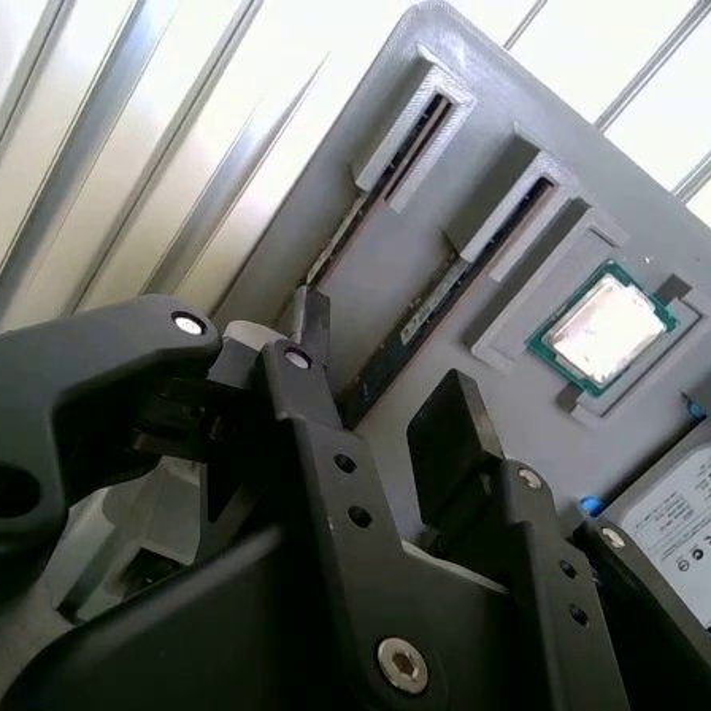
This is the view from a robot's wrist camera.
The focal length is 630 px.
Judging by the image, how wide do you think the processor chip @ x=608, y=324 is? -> roughly 36 millimetres
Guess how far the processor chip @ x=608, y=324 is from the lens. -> 204 millimetres.
